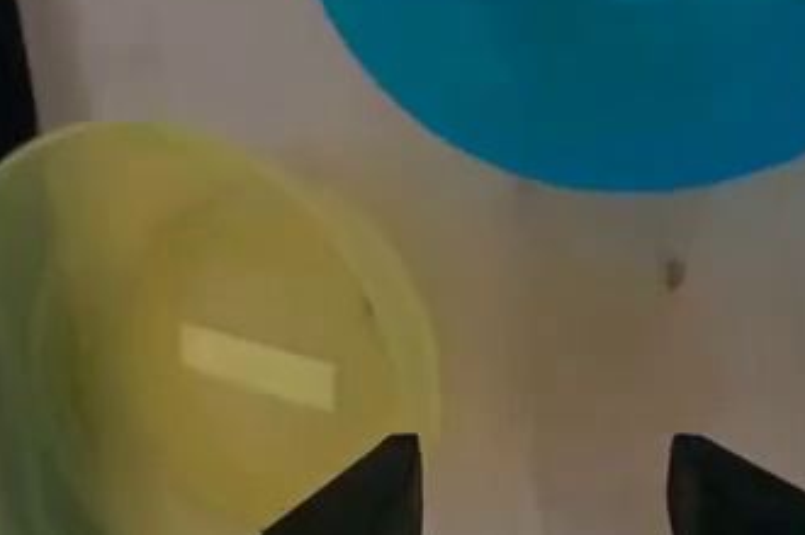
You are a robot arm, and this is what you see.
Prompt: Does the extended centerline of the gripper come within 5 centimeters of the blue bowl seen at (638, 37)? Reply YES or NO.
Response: NO

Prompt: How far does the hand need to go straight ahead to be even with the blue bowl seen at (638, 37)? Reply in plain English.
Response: Measured along the approach axis, the fingertips are short of the blue bowl seen at (638, 37) by 68 millimeters.

